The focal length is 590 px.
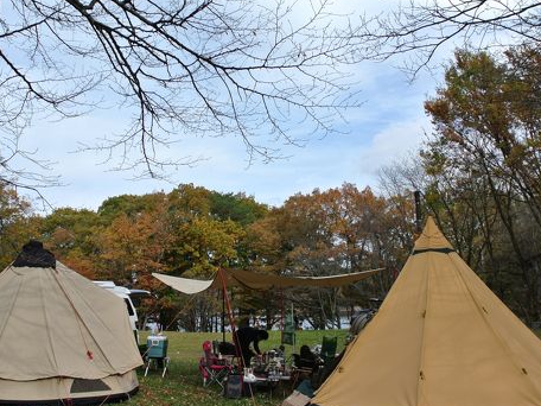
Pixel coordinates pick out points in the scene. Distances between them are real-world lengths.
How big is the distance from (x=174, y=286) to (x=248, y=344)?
1.92 metres

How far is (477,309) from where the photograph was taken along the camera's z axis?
8208 millimetres

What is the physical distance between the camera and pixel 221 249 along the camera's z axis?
109 ft

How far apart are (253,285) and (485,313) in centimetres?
554

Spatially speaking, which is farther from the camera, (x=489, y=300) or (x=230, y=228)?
(x=230, y=228)

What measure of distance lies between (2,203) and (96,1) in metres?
3.70

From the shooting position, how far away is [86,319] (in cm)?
970

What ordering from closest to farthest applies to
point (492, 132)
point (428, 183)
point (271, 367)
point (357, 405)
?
point (357, 405)
point (271, 367)
point (492, 132)
point (428, 183)

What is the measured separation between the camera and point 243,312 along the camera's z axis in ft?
114

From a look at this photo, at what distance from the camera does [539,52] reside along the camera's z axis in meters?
7.29

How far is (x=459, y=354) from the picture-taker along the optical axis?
7.76 meters

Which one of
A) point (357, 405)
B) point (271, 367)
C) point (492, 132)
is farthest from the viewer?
point (492, 132)

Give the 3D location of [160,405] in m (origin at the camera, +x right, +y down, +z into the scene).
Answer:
(-1.74, 3.21, 9.29)

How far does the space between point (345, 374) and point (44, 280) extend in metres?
5.24

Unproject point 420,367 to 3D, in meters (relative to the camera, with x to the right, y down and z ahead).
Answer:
(1.92, 2.11, 7.62)

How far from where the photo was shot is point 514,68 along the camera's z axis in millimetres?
8975

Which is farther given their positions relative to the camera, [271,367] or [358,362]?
[271,367]

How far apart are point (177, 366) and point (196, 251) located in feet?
64.3

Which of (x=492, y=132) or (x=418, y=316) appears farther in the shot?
(x=492, y=132)

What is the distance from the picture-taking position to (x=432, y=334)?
7970mm

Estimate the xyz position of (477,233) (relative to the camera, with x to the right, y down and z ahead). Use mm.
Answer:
(9863, 1449, 28501)

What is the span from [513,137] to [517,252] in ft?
22.7

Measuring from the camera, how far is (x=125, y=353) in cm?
1007
